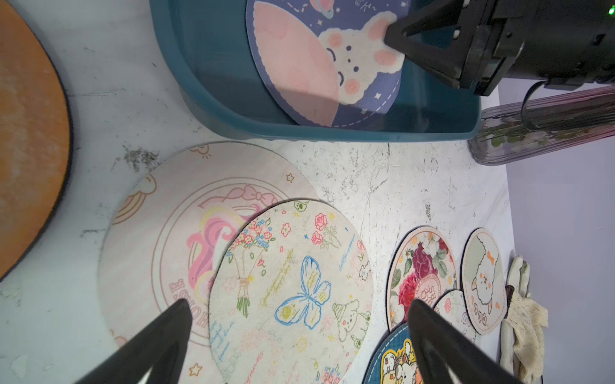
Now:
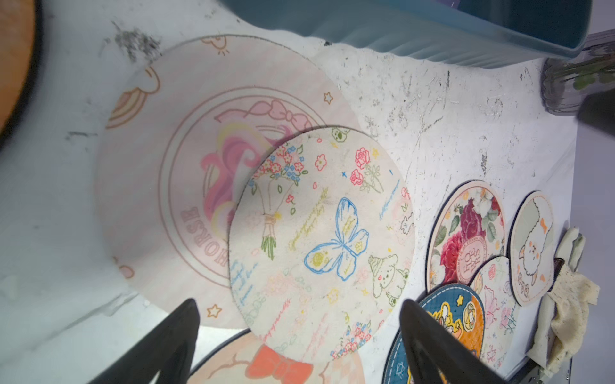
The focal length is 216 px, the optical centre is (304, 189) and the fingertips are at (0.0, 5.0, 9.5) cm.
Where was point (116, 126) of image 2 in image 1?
[120, 222]
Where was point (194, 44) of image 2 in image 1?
[184, 153]
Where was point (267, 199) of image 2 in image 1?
[241, 265]
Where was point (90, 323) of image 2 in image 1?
out of view
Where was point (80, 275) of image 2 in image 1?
[81, 348]
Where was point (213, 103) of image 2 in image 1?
[198, 195]
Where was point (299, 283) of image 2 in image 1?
[271, 336]
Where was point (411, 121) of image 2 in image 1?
[360, 186]
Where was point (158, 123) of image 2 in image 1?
[154, 215]
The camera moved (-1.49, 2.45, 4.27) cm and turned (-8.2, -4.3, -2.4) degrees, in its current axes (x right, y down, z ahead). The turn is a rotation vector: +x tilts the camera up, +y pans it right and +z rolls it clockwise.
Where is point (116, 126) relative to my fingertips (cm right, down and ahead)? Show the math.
Match in image 1: (120, 222)
Lens distortion: small, but non-square pixels can throw off triangulation
Estimated depth: about 11.0 cm
Right of the camera: about -9.6 cm
Down from the camera: about -3.0 cm
From the fingertips = (right, down, depth) - fingertips = (-9.6, -3.0, 11.0) - (0.0, 5.0, 9.5) = (-9.6, -8.0, 1.5) cm
Between the fingers? no
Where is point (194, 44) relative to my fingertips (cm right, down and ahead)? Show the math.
Match in image 1: (184, 153)
Lens distortion: small, but non-square pixels can throw off triangulation
Estimated depth: about 12.3 cm
Right of the camera: about -6.2 cm
Down from the camera: about -7.7 cm
From the fingertips = (right, down, depth) - fingertips = (-6.2, -7.7, 12.3) - (0.0, 5.0, 9.5) = (-6.2, -12.7, 2.8) cm
Between the fingers? no
